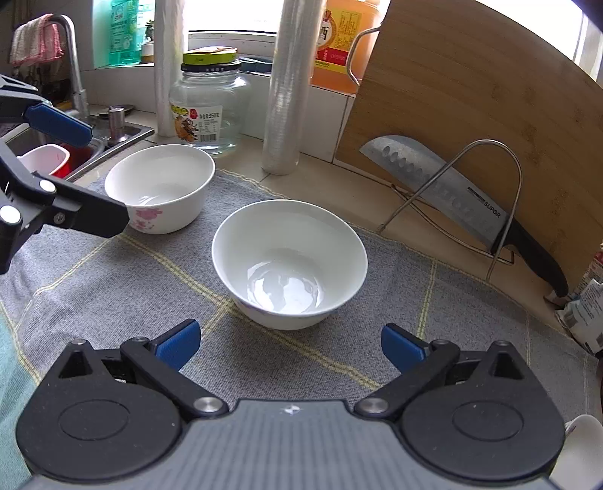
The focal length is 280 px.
Give the 3D distance separating point [160, 58] and point [143, 349].
42.3 cm
Give the 3D distance separating point [326, 51] and point [92, 71].
60.6 cm
Give the 3D distance separating point [266, 198] and point [197, 258].
10.5 cm
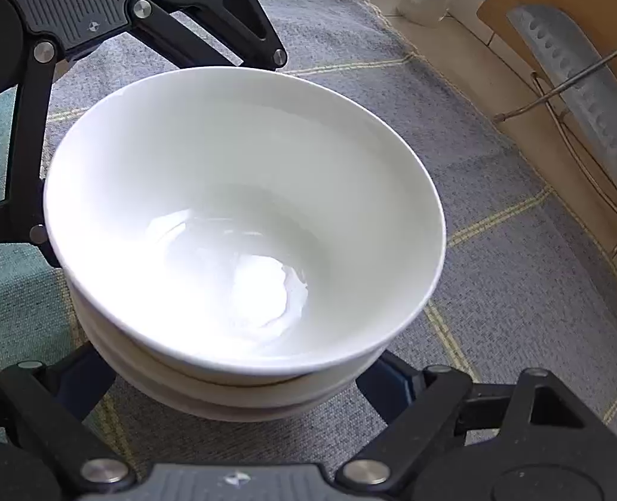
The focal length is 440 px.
Give the 3D distance separating point [158, 362] and point [191, 34].
11.9 cm
Give the 3D distance separating point [342, 273] and point [428, 58].
29.3 cm
Give the 3D distance separating point [205, 399] and point [432, 159].
23.2 cm
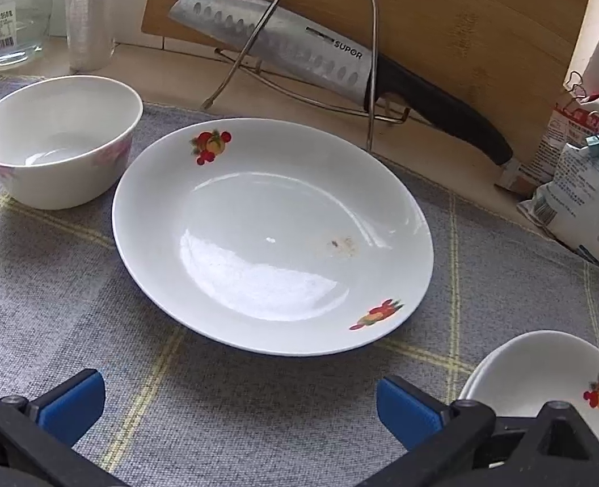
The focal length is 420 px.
Give the 3D distance separating point [279, 180] and point [154, 7].
18.4 cm
Give the 3D distance separating point [507, 294] and point [434, 209].
8.4 cm
Give the 3D distance separating point [201, 406] and point [67, 99].
21.5 cm
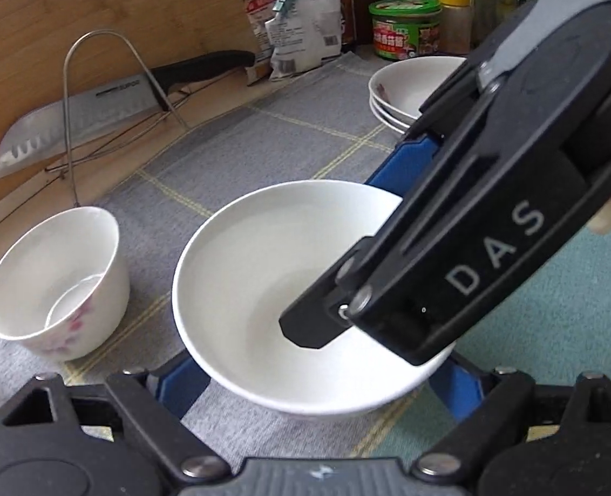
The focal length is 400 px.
Give the 3D distance separating point [496, 142] and point [95, 260].
26.8 cm
Give the 3D distance separating point [374, 307] and point [223, 28].
43.2 cm
Give the 3D distance separating point [584, 341] and point [417, 324].
17.8 cm
